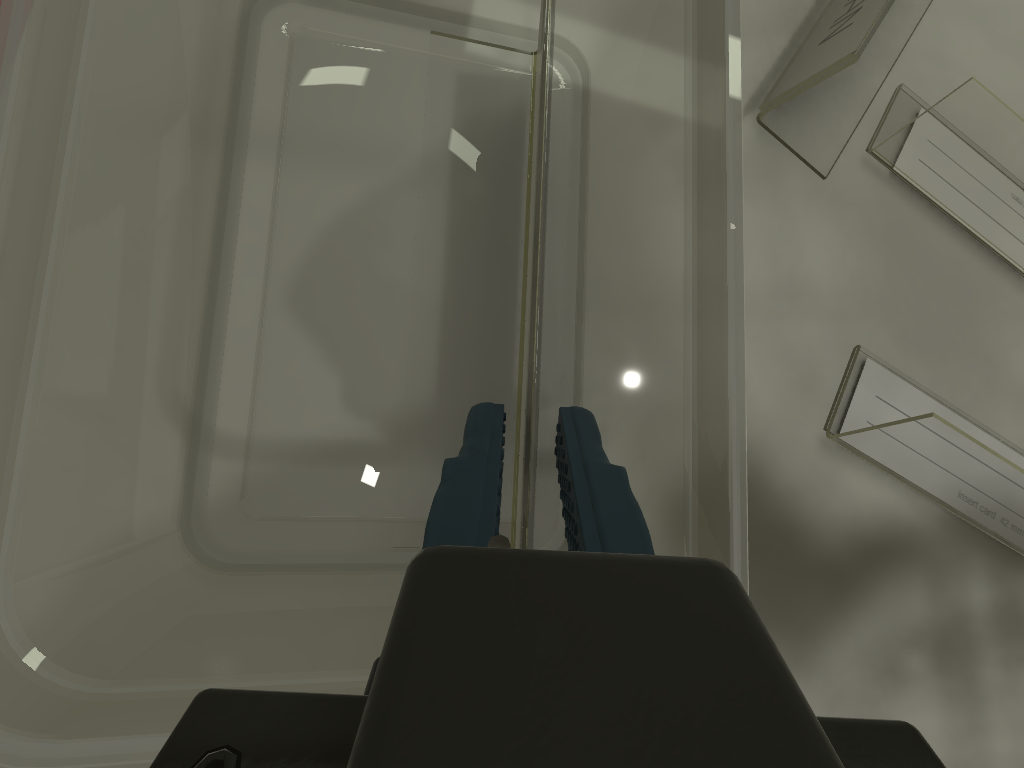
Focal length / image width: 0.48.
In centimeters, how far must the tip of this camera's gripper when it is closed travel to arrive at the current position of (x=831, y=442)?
15.4

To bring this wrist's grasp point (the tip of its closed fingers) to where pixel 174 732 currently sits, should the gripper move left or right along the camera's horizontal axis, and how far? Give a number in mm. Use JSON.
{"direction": "left", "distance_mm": 41}

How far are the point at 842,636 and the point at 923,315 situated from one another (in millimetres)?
158

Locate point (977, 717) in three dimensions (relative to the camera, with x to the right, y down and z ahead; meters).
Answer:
(0.212, 0.152, 0.233)

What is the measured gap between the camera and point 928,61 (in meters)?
0.272

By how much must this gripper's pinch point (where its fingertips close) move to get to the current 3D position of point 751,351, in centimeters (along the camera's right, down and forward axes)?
(10.1, -2.9, 6.1)

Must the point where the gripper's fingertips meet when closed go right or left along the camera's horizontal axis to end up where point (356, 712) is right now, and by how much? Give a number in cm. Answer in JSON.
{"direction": "left", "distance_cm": 2.3}

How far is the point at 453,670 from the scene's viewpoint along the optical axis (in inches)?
1.42

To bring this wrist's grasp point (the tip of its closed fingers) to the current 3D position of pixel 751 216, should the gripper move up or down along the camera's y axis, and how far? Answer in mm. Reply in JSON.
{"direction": "up", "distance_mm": 92}

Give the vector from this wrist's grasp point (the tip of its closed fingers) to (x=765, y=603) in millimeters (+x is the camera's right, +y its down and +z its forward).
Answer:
(101, 78, 49)

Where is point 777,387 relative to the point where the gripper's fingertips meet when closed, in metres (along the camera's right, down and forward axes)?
(0.113, -0.013, 0.062)

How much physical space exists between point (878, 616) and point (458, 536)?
228 mm

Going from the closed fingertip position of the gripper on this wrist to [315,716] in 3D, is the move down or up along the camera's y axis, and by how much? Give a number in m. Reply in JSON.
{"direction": "down", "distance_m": 0.021}

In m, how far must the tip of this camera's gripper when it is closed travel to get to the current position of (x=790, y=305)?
0.149

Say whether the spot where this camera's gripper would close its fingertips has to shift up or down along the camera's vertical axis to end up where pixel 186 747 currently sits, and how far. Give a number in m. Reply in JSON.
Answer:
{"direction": "down", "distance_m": 0.022}

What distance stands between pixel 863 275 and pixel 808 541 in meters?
0.130

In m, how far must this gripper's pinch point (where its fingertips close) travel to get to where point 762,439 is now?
0.119

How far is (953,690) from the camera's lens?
0.761ft

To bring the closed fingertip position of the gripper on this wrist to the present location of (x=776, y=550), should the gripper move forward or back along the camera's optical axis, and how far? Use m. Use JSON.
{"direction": "forward", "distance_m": 0.052}

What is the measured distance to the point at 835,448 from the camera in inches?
9.16
